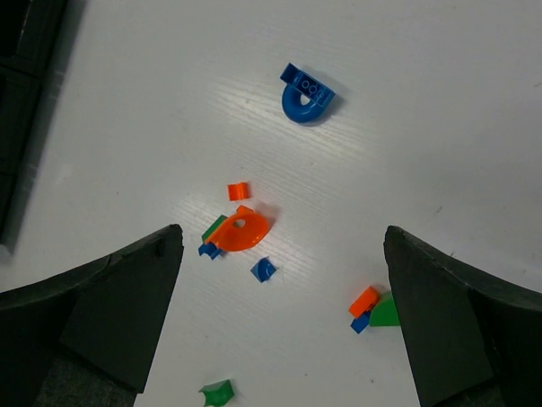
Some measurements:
- Consider the small green plastic brick at (383, 314). Is the green lego at (218, 393) to its right or its left in the image?
A) left
B) right
- A
- Down or up in the picture: which way must the small green plastic brick at (383, 314) go to end up at the green lego at (218, 393)?
A) up
B) down
- B
